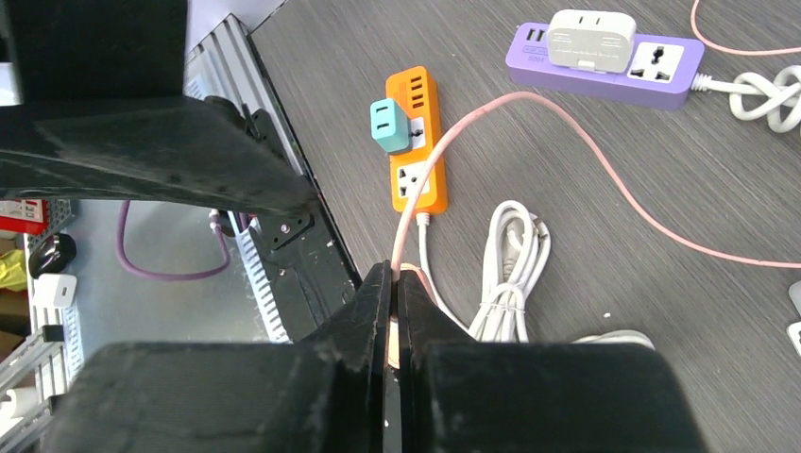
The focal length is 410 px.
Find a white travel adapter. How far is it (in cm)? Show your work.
Position in the image: (590, 35)
Endpoints: (546, 38), (633, 44)
Size in the image = √((633 − 546)² + (44 − 38)²) = 87 px
Physical size ≈ 6.6 cm
Distance = focal length × physical size / size in the image = 410 × 6.6 / 87 = 31.1 cm
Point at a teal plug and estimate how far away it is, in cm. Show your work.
Position in the image: (390, 131)
Endpoints: (387, 98), (392, 153)
Size in the image = √((392 − 387)² + (153 − 98)²) = 55 px
Physical size ≈ 5.3 cm
Distance = focal length × physical size / size in the image = 410 × 5.3 / 55 = 39.5 cm
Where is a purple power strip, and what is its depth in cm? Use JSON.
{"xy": [652, 93], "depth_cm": 34.0}
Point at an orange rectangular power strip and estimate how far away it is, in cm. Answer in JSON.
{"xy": [410, 84], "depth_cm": 43.7}
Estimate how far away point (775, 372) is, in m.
0.29
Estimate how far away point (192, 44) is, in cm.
66.3
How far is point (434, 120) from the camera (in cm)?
42.7
